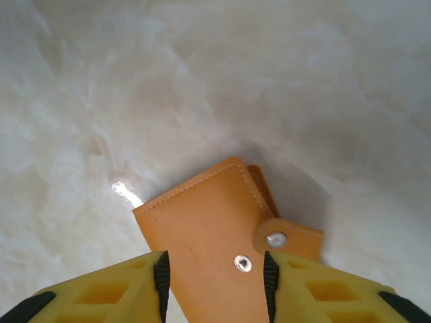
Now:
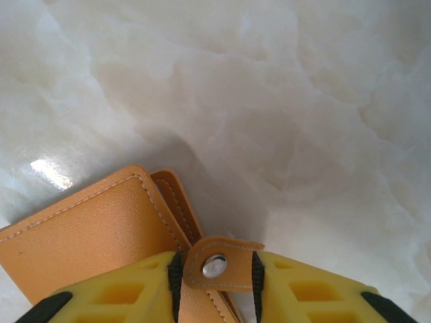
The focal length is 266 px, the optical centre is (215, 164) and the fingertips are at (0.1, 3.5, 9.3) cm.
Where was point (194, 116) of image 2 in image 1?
[275, 126]
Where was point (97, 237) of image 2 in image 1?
[207, 208]
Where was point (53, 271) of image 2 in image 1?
[175, 231]
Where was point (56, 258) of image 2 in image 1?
[178, 221]
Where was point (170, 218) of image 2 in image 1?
[258, 195]
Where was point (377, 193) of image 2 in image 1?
[428, 185]
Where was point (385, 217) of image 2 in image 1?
out of view
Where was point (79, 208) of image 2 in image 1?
[196, 186]
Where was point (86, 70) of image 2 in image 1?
[202, 97]
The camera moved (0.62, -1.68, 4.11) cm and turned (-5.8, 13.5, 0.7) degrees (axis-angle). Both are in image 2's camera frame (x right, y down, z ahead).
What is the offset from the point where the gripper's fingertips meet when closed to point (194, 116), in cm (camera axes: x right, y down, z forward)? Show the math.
Same point in image 1: (275, 126)
Lens distortion: small
Corrected for the turn = (275, 126) rotated by (5.8, -13.5, -0.7) degrees = (211, 99)
Shift in x = 211 - 194 = 17 px
Pixels from centre = 211 - 215 = -4 px
Depth = (focal length * move right - pixels from centre * move ahead) / shift = (266 * 0.62 - (-4) * 4.11) / 17 = (164.92 - (-16.44)) / 17 = 181.36 / 17 = 10.7 cm
Right of the camera = (x - centre x) * depth / focal length = (194 - 215) * 10.7 / 266 = -0.8 cm
Down from the camera = (y - centre y) * depth / focal length = (116 - 164) * 10.7 / 266 = -1.9 cm
Offset = (right, down, depth) - fingertips = (-0.8, -1.9, 10.7) - (0.1, 3.5, 9.3) = (-0.9, -5.4, 1.4) cm
Between the fingers? no
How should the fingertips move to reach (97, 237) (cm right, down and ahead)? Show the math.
Same point in image 1: (207, 208)
Lens distortion: small
Corrected for the turn = (207, 208) rotated by (5.8, -13.5, -0.7) degrees = (143, 182)
Shift in y = 182 - 237 = -55 px
Pixels from centre = 182 - 164 = 18 px
Depth = (focal length * move down - pixels from centre * move ahead) / shift = (266 * (-1.68) - 18 * 4.11) / (-55) = (-446.88 - 73.98) / (-55) = -520.86 / (-55) = 9.5 cm
Right of the camera = (x - centre x) * depth / focal length = (97 - 215) * 9.5 / 266 = -4.2 cm
Down from the camera = (y - centre y) * depth / focal length = (237 - 164) * 9.5 / 266 = 2.6 cm
Offset = (right, down, depth) - fingertips = (-4.2, 2.6, 9.5) - (0.1, 3.5, 9.3) = (-4.3, -0.9, 0.2) cm
Between the fingers? maybe
